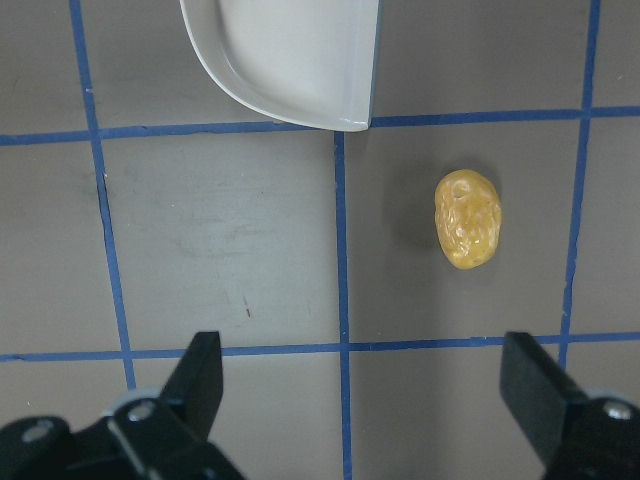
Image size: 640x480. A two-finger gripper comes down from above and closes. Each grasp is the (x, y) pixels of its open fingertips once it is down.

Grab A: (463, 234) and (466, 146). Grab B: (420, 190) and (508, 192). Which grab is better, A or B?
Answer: B

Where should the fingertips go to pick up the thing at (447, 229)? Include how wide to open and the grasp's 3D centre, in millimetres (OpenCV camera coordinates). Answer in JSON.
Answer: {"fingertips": [[424, 218], [503, 217]], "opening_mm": 77, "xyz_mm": [133, -20, 458]}

